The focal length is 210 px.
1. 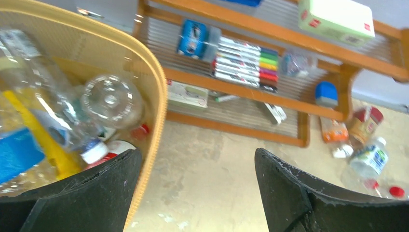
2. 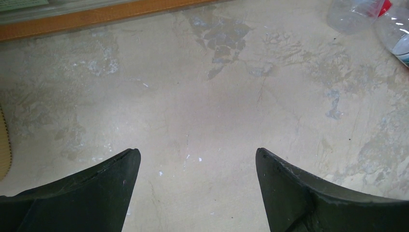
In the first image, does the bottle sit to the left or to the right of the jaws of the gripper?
left
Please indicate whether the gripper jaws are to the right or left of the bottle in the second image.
left
